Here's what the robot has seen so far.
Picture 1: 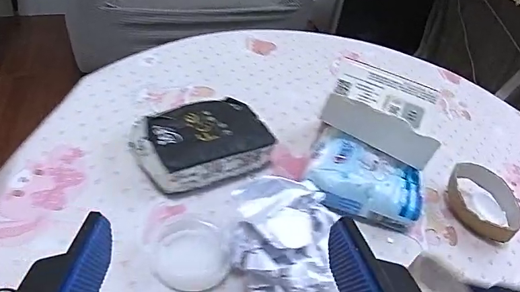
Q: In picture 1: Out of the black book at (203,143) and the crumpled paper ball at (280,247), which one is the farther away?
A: the black book
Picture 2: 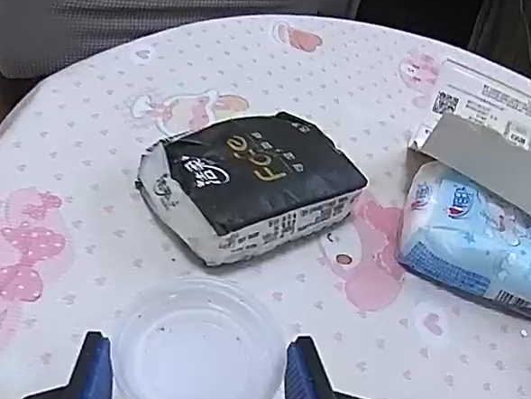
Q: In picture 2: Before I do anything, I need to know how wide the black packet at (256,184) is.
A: about 7.7 cm
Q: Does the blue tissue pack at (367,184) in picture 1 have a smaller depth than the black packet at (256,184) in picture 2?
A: no
